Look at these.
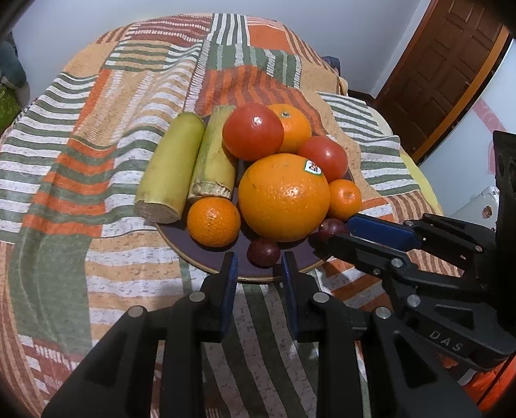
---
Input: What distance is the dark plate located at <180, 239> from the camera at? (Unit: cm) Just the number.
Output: 14.0
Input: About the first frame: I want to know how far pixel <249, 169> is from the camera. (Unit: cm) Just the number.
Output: 14.1
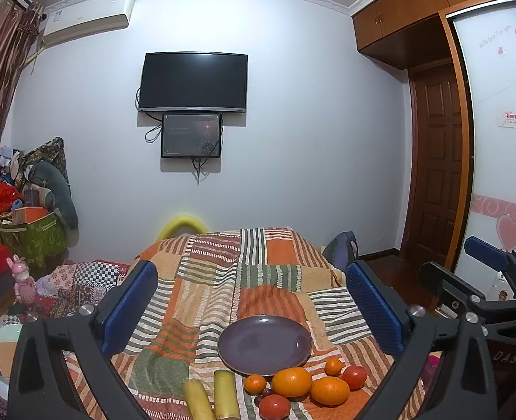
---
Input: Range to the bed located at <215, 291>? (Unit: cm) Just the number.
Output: 62.1
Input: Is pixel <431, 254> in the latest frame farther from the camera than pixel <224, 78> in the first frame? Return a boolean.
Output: True
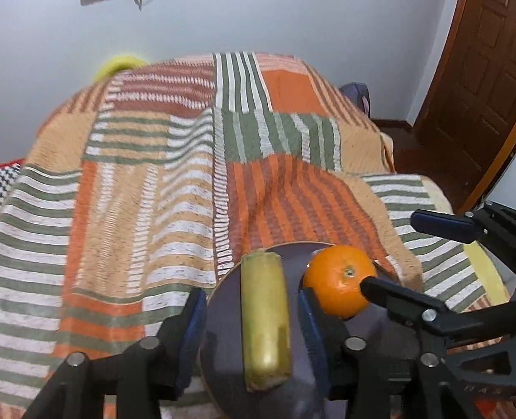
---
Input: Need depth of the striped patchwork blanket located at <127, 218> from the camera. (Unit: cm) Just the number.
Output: 25.9
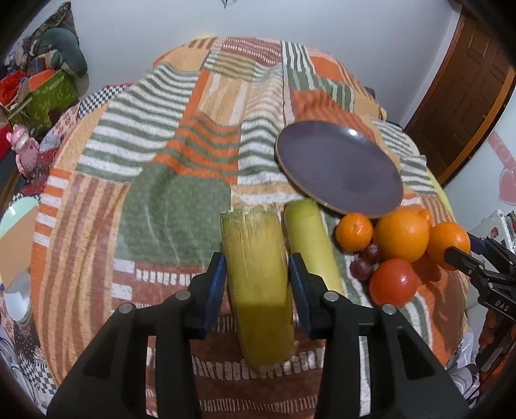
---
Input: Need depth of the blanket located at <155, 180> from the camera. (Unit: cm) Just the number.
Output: 17.2
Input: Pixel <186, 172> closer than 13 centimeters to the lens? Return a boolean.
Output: False
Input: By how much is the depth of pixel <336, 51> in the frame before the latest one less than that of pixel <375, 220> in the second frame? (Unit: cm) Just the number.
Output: 74.7
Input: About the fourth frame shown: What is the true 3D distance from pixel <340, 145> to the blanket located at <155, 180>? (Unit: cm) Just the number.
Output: 26.1
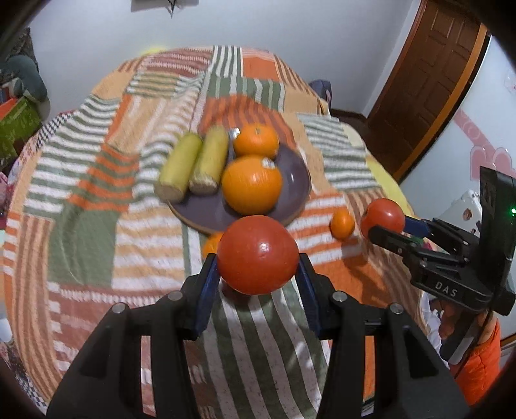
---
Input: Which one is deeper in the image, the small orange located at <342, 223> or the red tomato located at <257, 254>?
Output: small orange
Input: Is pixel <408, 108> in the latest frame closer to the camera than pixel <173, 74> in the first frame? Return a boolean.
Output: False
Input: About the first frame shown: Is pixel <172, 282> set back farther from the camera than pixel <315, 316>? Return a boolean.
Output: True
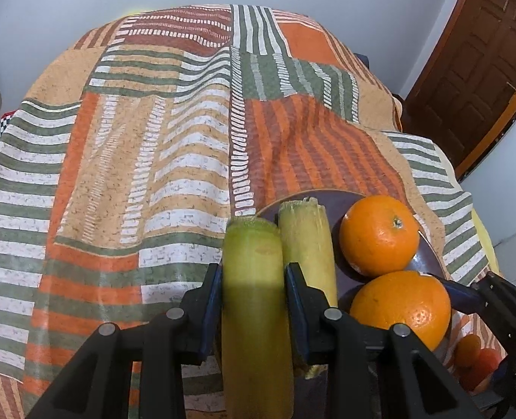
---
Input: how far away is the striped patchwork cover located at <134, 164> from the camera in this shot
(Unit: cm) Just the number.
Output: 18.7
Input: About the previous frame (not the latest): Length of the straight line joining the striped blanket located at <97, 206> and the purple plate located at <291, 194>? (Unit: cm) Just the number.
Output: 25.3
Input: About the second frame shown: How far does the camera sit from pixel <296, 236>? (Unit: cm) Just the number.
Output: 99.1
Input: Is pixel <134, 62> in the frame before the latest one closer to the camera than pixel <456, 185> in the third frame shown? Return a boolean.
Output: True
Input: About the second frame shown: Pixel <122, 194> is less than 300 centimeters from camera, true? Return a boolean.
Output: True
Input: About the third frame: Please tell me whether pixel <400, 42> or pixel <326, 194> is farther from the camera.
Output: pixel <400, 42>
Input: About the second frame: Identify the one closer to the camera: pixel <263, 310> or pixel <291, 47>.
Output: pixel <263, 310>
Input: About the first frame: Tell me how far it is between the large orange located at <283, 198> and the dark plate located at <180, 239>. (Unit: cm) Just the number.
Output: 7.8
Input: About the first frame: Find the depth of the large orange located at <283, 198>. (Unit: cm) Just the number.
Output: 12.4
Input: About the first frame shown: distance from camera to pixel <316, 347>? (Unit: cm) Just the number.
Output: 11.8
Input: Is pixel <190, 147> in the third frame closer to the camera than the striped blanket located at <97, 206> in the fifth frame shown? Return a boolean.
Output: False
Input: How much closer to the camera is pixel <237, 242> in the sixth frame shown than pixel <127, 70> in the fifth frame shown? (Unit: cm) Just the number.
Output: 22.7
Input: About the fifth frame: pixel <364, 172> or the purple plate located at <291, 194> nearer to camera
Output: purple plate located at <291, 194>
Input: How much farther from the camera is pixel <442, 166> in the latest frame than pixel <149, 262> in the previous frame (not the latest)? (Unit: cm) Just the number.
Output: 11.6
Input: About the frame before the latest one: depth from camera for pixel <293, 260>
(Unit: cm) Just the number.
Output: 10.2
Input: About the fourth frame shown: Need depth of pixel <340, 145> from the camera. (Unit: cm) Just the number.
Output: 28.0
